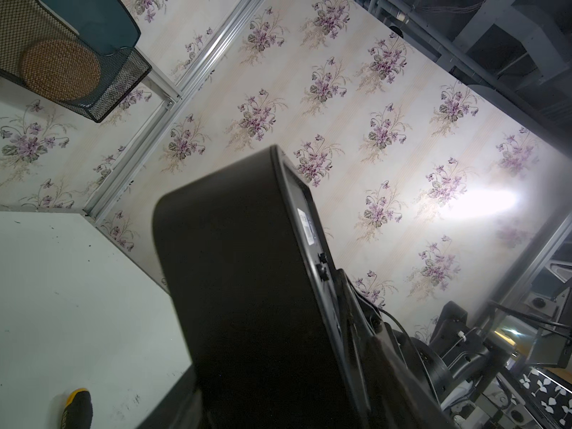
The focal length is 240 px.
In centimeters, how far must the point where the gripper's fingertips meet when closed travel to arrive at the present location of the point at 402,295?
68.2

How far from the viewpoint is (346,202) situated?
69.6 cm

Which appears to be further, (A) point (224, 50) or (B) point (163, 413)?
(A) point (224, 50)

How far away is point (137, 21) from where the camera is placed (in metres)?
0.521

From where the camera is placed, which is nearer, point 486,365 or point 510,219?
point 486,365

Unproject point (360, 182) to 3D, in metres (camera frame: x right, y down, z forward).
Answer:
(0.221, -0.088, 0.695)

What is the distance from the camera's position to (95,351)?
0.391 m

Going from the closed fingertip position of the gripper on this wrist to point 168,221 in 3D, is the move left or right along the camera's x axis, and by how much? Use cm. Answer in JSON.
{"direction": "left", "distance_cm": 3.9}

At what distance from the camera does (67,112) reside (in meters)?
0.529

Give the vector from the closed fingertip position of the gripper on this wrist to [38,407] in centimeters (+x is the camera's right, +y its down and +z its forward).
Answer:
(-29.2, 16.0, 20.1)

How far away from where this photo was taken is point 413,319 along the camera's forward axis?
0.664 metres

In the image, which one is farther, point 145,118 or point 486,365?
point 145,118

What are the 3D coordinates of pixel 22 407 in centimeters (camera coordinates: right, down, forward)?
(-29.6, 20.3, 28.8)

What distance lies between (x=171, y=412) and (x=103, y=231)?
2.808ft

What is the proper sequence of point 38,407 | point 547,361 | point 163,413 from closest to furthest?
point 163,413 → point 38,407 → point 547,361

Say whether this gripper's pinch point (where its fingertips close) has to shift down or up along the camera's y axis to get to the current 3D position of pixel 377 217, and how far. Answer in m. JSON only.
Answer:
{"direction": "up", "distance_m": 0.040}

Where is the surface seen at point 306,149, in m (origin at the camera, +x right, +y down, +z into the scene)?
(0.064, -0.182, 0.713)

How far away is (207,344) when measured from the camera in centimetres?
7.2

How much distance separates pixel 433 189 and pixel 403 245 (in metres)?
0.174

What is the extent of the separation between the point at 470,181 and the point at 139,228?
3.217 ft

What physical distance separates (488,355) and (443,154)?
522mm

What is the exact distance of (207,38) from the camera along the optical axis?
698 mm

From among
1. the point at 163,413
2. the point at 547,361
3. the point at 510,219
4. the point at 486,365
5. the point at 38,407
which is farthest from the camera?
the point at 510,219

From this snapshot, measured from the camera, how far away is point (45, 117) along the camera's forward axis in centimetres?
50.4

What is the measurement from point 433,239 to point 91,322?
795 millimetres

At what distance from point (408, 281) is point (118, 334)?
26.91 inches

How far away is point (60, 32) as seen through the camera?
1.170ft
